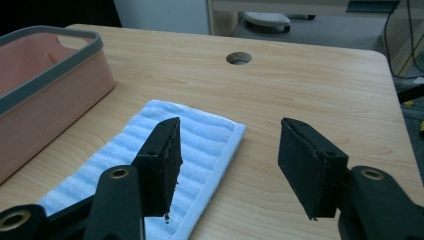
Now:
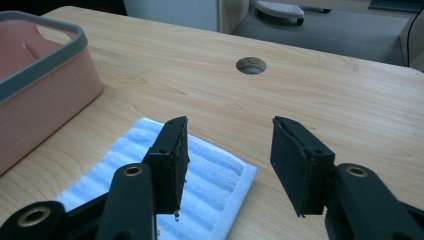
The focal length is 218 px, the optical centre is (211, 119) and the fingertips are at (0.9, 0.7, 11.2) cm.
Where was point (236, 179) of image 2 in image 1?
[229, 134]
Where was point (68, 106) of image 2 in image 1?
[89, 96]
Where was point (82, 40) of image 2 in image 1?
[99, 42]
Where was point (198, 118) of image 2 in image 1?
[197, 99]
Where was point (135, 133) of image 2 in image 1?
[146, 110]
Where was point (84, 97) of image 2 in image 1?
[101, 89]
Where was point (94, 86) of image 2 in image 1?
[108, 81]
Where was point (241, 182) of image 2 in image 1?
[234, 136]
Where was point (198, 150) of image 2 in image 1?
[198, 118]
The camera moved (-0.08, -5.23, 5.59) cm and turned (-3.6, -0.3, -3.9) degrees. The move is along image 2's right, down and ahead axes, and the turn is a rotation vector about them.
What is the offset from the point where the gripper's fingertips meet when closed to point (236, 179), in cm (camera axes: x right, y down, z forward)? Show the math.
In image 1: (229, 134)
Lens distortion: small
With the camera's turn undone = (229, 134) rotated by (3.6, 0.3, 3.9) degrees = (230, 122)
Parallax in y = 122 - 179 = -57 px
Pixels from centre = 122 - 119 = 3 px
Depth = (focal length × move down - pixels from centre × move ahead) / parallax = (218 × (-5.23) - 3 × 5.59) / (-57) = (-1140.14 - 16.77) / (-57) = -1156.91 / (-57) = 20.3 cm
Right of the camera = (x - centre x) × depth / focal length = (236 - 211) × 20.3 / 218 = 2.3 cm
Down from the camera = (y - centre y) × depth / focal length = (179 - 119) × 20.3 / 218 = 5.6 cm
From the fingertips = (right, down, depth) - fingertips = (2.3, 5.6, 20.3) - (0.9, 0.7, 11.2) = (1.4, 4.9, 9.1) cm
Between the fingers? no
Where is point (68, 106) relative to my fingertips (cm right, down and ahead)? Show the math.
In image 1: (89, 96)
Lens distortion: small
With the camera's turn undone = (89, 96) rotated by (3.6, 0.3, 3.9) degrees = (92, 74)
Parallax in y = 74 - 106 = -32 px
Pixels from centre = 74 - 119 = -45 px
Depth = (focal length × move down - pixels from centre × move ahead) / parallax = (218 × (-5.23) - (-45) × 5.59) / (-32) = (-1140.14 - (-251.55)) / (-32) = -888.59 / (-32) = 27.8 cm
Right of the camera ≈ -18.4 cm
Down from the camera ≈ -1.7 cm
From the fingertips = (right, down, depth) - fingertips = (-18.4, -1.7, 27.8) - (0.9, 0.7, 11.2) = (-19.3, -2.4, 16.6) cm
Between the fingers? no
